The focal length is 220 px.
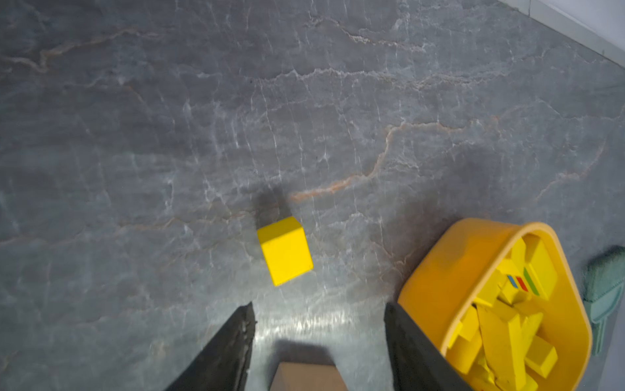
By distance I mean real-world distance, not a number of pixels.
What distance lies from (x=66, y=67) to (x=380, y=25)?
0.691ft

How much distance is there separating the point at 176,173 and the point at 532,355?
0.420 m

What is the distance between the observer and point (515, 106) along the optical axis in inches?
9.90

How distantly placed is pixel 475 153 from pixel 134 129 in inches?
12.03

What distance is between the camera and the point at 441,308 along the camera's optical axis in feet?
0.586

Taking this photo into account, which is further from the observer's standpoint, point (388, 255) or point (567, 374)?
point (567, 374)

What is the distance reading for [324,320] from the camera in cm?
20.4

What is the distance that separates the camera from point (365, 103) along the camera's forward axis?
0.610ft

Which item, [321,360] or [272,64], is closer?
[272,64]

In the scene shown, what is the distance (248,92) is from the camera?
0.508ft

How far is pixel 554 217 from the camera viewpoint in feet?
1.024

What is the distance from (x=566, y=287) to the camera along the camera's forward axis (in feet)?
0.737

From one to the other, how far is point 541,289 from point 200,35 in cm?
34.8

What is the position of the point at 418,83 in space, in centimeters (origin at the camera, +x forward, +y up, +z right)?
(20.1, 9.6, 9.7)

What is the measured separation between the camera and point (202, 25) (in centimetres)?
14.0

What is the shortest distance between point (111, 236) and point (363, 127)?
19.3cm

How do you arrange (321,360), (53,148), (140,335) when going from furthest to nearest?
(321,360), (140,335), (53,148)

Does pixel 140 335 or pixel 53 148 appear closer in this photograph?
pixel 53 148

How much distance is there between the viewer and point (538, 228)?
0.612ft

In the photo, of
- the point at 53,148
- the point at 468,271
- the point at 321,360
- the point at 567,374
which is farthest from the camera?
the point at 567,374

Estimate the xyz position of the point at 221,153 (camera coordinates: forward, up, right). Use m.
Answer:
(0.155, 0.028, -0.063)

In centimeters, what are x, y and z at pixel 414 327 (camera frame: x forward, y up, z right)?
(7.7, -4.3, 3.5)

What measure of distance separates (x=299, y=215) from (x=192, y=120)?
0.323ft
